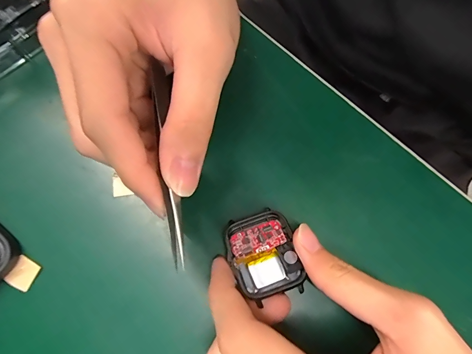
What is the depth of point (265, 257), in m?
0.168
